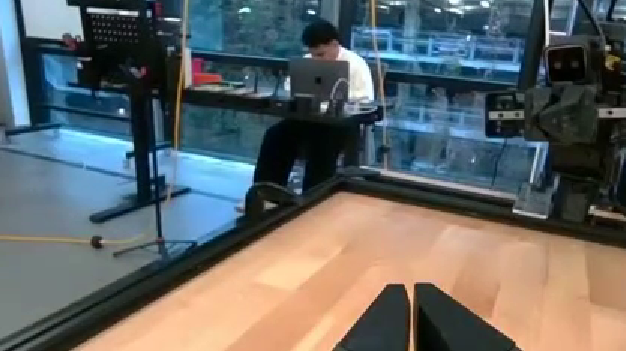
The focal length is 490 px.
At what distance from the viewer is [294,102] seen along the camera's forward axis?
7.269 ft

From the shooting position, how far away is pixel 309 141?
2.473m

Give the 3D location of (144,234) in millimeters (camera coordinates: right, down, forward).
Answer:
(-844, 307, 2539)

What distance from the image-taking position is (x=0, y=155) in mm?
3677

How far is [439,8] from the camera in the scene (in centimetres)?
330.2

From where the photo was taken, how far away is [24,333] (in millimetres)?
374

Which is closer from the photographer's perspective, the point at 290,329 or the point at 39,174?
the point at 290,329

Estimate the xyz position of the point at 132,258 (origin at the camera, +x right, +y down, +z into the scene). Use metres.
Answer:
(-0.814, 0.385, 2.275)

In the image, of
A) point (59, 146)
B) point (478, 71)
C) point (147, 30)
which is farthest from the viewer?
point (59, 146)

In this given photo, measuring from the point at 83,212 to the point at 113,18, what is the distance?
1.044m

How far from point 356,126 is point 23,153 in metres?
2.694

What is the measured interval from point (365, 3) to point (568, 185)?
308.9 cm

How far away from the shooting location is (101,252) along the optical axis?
2.310m

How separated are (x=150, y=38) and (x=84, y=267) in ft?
3.464

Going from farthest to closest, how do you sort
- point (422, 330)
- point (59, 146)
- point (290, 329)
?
1. point (59, 146)
2. point (290, 329)
3. point (422, 330)

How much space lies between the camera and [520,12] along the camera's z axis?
308.0 cm

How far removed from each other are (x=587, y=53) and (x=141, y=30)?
214.7 centimetres

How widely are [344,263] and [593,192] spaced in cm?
37.6

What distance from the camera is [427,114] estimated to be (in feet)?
11.275

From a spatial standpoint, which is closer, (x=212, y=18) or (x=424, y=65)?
(x=424, y=65)

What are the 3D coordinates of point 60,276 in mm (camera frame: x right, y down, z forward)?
(-1034, 423, 2076)

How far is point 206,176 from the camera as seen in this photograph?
3740 mm

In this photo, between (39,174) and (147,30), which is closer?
(147,30)
